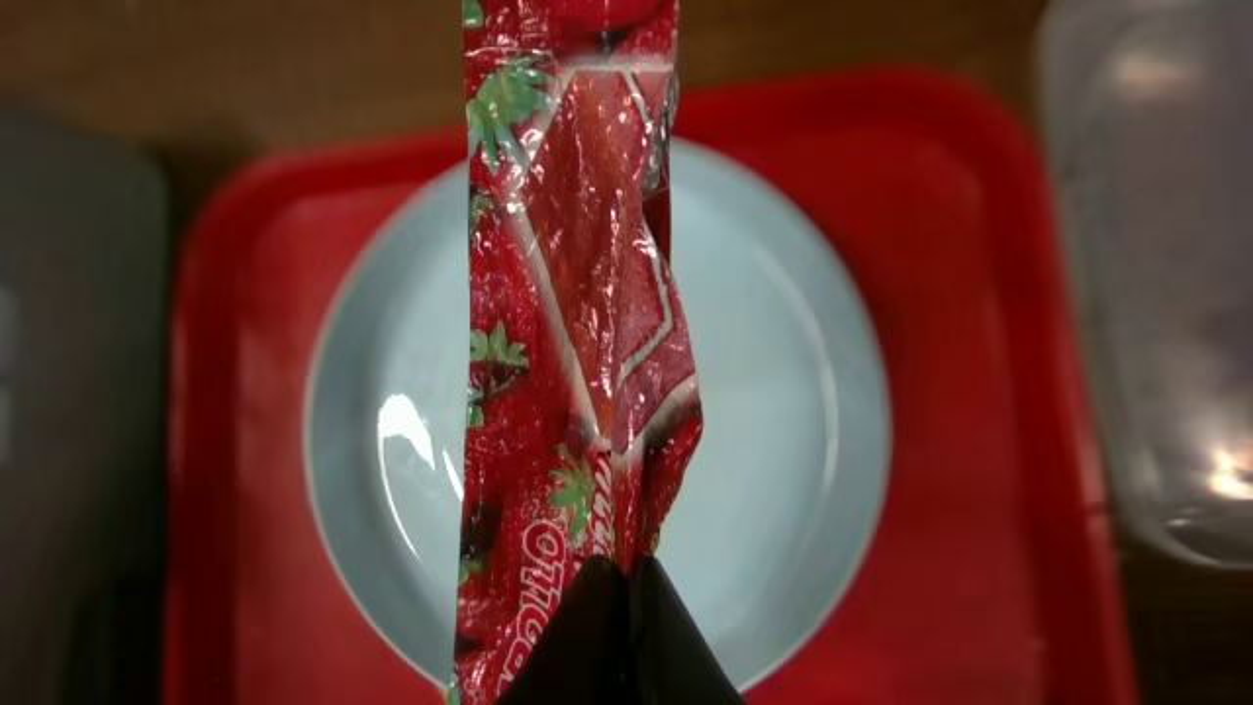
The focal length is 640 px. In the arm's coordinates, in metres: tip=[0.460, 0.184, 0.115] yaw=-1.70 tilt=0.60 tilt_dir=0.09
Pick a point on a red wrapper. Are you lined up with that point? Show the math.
Red wrapper: pixel (584, 404)
Going straight down, the gripper lands at: (671, 513)
Offset right in the image: about -0.006 m
Offset up in the image: about 0.028 m
Image right, in the arm's axes = (cos(yaw), sin(yaw)) = (cos(-1.70), sin(-1.70)) = (-0.129, -0.992)
Image up, in the arm's axes = (-sin(yaw), cos(yaw)) = (0.992, -0.129)
Move = offset right * image right + offset up * image up = -0.006 * (-0.129, -0.992) + 0.028 * (0.992, -0.129) = (0.029, 0.002) m
Target = tip + move = (0.460, 0.184) + (0.029, 0.002) = (0.489, 0.186) m
Distance to move = sqrt(0.029^2 + 0.002^2) = 0.029 m
Lined up (within 0.02 m)? 0.029 >= 0.02, so no
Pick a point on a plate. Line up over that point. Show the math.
Plate: pixel (768, 531)
Going straight down, the gripper lands at: (671, 513)
Offset right in the image: about 0.030 m
Offset up in the image: about -0.004 m
Image right, in the arm's axes = (cos(yaw), sin(yaw)) = (cos(-1.70), sin(-1.70)) = (-0.129, -0.992)
Image up, in the arm's axes = (-sin(yaw), cos(yaw)) = (0.992, -0.129)
Move = offset right * image right + offset up * image up = 0.030 * (-0.129, -0.992) + (-0.004) * (0.992, -0.129) = (-0.008, -0.029) m
Target = tip + move = (0.460, 0.184) + (-0.008, -0.029) = (0.452, 0.155) m
Distance to move = sqrt((-0.008)^2 + (-0.029)^2) = 0.030 m
Lined up before the move (within 0.02 m)? 0.030 >= 0.02, so no
